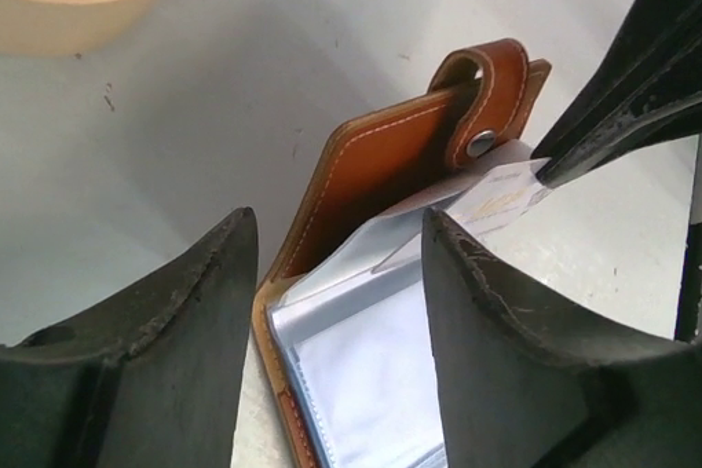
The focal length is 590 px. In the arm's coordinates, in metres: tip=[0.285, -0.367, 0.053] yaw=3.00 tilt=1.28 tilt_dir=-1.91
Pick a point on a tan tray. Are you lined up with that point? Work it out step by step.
Tan tray: pixel (7, 17)
Where the gripper would land if lowered straight down: (331, 222)
Gap right in the image ~ -0.080 m
Gap up in the image ~ 0.037 m
Image right, in the arm's axes = (cos(yaw), sin(yaw)) = (cos(3.00), sin(3.00)) = (-0.990, 0.141)
Image up, in the arm's axes = (-sin(yaw), cos(yaw)) = (-0.141, -0.990)
Move = gap right * image right + gap up * image up = -0.080 * (-0.990, 0.141) + 0.037 * (-0.141, -0.990) = (0.074, -0.048) m
Target = tip + move = (0.285, -0.367) + (0.074, -0.048) = (0.359, -0.415) m
Length of the move = sqrt(0.074**2 + (-0.048)**2) = 0.088 m
Lined up (within 0.02 m)? 0.088 >= 0.02, so no
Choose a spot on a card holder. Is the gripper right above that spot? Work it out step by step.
Card holder: pixel (399, 147)
Where the gripper would land if lowered straight down: (331, 222)
Gap right in the image ~ 0.010 m
Gap up in the image ~ 0.017 m
Image right, in the arm's axes = (cos(yaw), sin(yaw)) = (cos(3.00), sin(3.00)) = (-0.990, 0.141)
Image up, in the arm's axes = (-sin(yaw), cos(yaw)) = (-0.141, -0.990)
Move = gap right * image right + gap up * image up = 0.010 * (-0.990, 0.141) + 0.017 * (-0.141, -0.990) = (-0.012, -0.015) m
Target = tip + move = (0.285, -0.367) + (-0.012, -0.015) = (0.273, -0.382) m
Length of the move = sqrt((-0.012)**2 + (-0.015)**2) = 0.019 m
Lined up (within 0.02 m)? 0.019 < 0.02, so yes
